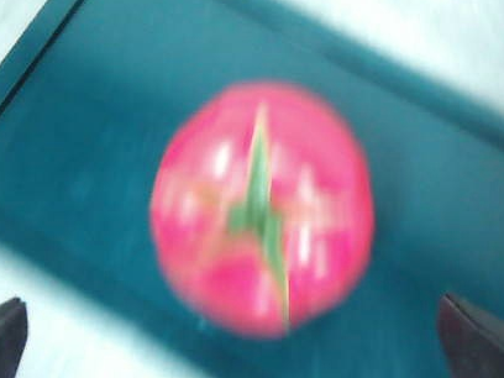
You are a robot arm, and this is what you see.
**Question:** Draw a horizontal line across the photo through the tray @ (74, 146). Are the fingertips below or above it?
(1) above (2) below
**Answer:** 2

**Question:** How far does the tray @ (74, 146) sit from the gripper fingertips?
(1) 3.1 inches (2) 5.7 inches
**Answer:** 2

